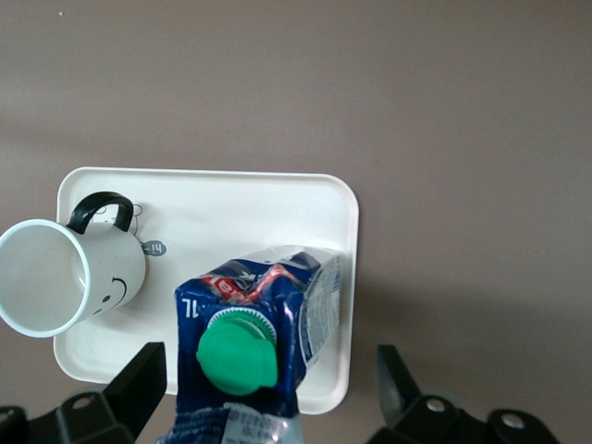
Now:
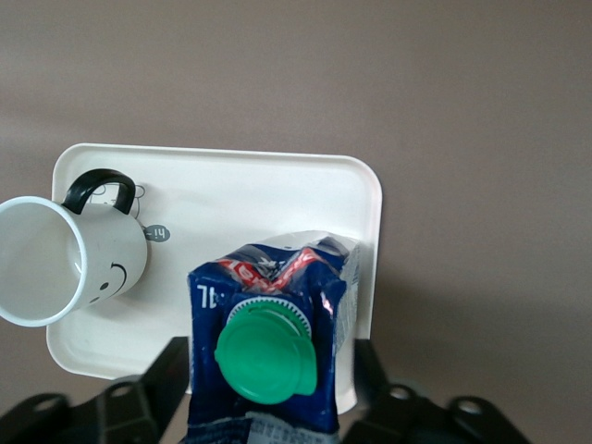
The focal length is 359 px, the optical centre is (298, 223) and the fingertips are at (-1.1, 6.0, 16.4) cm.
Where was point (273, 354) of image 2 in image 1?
[243, 354]
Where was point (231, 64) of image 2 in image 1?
[219, 91]
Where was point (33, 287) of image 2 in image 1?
[42, 301]
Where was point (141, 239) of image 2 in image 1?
[139, 254]
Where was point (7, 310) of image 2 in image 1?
[18, 322]
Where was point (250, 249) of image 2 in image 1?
[233, 264]
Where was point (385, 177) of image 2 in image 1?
[361, 192]
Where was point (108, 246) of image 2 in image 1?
[109, 262]
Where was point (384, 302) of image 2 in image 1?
[364, 307]
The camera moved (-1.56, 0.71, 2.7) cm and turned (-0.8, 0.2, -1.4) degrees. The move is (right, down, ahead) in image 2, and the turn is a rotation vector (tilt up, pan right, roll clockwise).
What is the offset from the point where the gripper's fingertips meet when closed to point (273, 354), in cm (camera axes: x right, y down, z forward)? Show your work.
Same point in image 1: (243, 354)
Lens distortion: small
Without the rotation = (243, 354) rotated by (0.8, -0.2, 1.4) degrees = (239, 347)
Disparity in x = 239 − 273 = -34 px
Pixels from centre = 239 − 298 = -59 px
Depth = (focal length × move right − pixels from centre × move ahead) / disparity = (359 × (-1.56) − (-59) × 2.7) / (-34) = (-560.04 − (-159.3)) / (-34) = -400.74 / (-34) = 11.8 cm
Right of the camera = (x − centre x) × depth / focal length = (273 − 298) × 11.8 / 359 = -0.8 cm
Down from the camera = (y − centre y) × depth / focal length = (354 − 223) × 11.8 / 359 = 4.3 cm
Offset = (right, down, depth) − fingertips = (-0.8, 4.3, 11.8) − (-1.1, 6.0, 16.4) = (0.3, -1.7, -4.6) cm
Would the fingertips close on that exact spot? no
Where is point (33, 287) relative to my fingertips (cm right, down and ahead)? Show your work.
Same point in image 1: (42, 301)
Lens distortion: small
Without the rotation = (42, 301) rotated by (0.8, -0.2, 1.4) degrees = (39, 290)
Disparity in x = 39 − 33 = 6 px, too small to triangulate
Depth ≈ 29.0 cm
Right of the camera ≈ -21.6 cm
Down from the camera ≈ 5.2 cm
Offset = (right, down, depth) − fingertips = (-21.6, 5.2, 29.0) − (-1.1, 6.0, 16.4) = (-20.5, -0.8, 12.6) cm
Would the fingertips close on that exact spot? no
